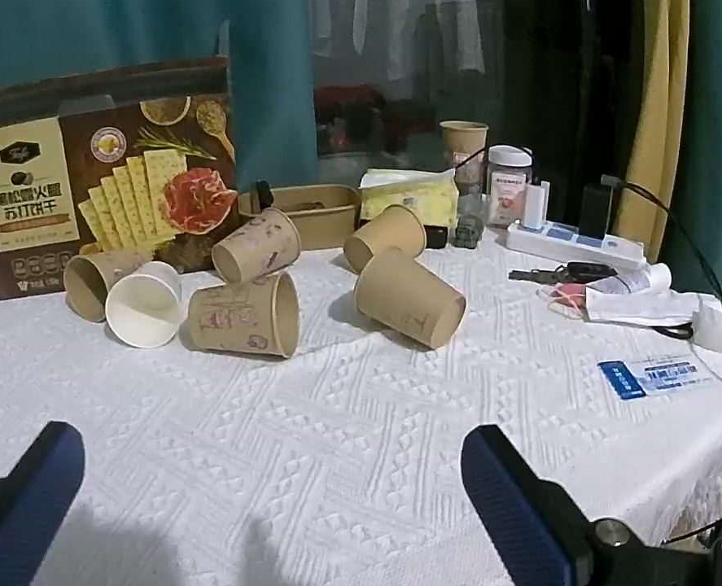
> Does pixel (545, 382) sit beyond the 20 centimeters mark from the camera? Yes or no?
Yes
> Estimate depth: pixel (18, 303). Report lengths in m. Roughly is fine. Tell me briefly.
From the viewpoint of this photo, pixel (18, 303) is 0.50 meters away.
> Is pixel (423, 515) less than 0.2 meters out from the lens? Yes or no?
No
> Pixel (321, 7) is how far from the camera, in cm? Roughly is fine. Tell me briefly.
From where the picture was taken, pixel (321, 7) is about 111 centimeters away.
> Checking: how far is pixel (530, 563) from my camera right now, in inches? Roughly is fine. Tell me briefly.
Looking through the camera, pixel (530, 563) is about 3 inches away.
